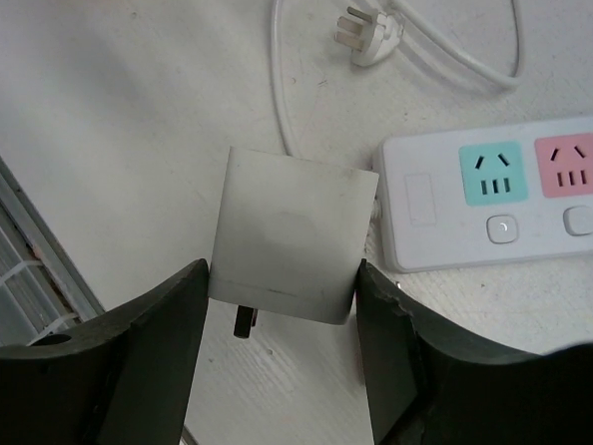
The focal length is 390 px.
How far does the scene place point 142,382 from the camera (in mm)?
84

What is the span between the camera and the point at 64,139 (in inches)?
10.61

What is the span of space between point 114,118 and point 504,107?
0.260 metres

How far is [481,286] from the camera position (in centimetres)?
23.6

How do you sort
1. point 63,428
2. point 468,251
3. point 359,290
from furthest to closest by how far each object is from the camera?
1. point 468,251
2. point 359,290
3. point 63,428

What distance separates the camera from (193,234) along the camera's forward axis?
253 millimetres

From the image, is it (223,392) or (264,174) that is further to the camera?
(223,392)

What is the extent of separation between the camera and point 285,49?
0.873 ft

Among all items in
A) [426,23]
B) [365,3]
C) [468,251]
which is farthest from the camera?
[365,3]

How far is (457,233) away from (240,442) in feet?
0.584

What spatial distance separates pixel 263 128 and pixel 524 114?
0.554 ft

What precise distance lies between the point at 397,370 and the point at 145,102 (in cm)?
25.1

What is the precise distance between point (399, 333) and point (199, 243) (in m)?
0.189

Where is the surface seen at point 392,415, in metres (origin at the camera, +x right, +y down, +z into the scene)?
(0.022, 0.044, 0.088)

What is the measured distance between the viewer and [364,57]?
24.4cm

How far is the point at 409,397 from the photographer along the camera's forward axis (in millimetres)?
75

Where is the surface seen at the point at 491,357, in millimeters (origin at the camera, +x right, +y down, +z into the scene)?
(32, 22, 63)

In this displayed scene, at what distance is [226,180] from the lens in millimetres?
138

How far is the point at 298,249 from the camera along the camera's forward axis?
0.135 meters

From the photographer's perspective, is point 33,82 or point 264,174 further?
point 33,82

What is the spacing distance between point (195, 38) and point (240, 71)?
0.135ft

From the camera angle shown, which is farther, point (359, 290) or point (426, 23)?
point (426, 23)

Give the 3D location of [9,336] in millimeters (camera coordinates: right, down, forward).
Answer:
(-190, 76, 255)
